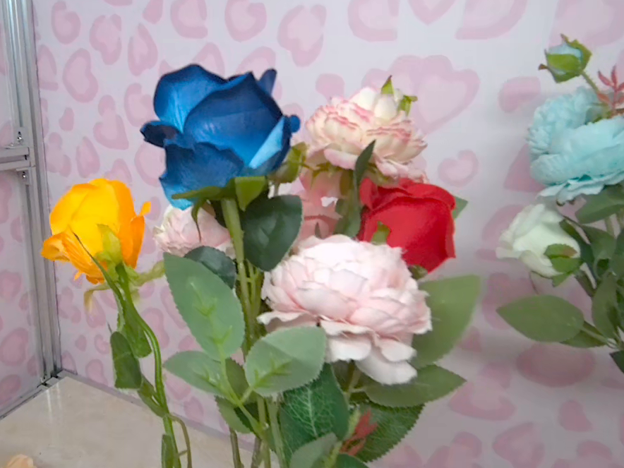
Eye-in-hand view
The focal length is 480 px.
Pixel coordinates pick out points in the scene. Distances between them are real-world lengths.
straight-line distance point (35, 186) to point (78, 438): 16 in
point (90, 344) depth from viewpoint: 32 in
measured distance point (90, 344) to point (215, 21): 22 in
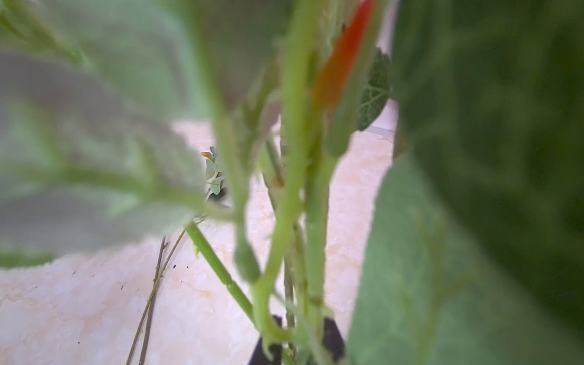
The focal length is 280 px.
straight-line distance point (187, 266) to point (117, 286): 4 in
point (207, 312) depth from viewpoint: 15 in
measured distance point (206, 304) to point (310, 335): 13 in
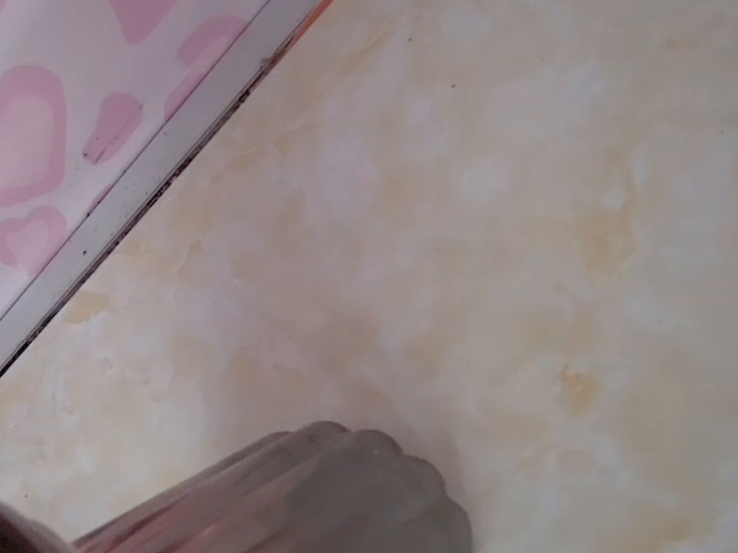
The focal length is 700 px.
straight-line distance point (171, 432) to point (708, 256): 8 in
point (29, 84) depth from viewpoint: 11 in
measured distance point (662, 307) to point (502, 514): 3 in
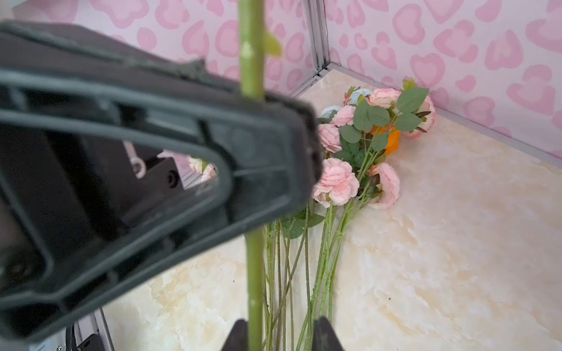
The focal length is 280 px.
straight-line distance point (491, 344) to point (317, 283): 9 in
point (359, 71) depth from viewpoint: 28 in
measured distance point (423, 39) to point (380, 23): 4 in
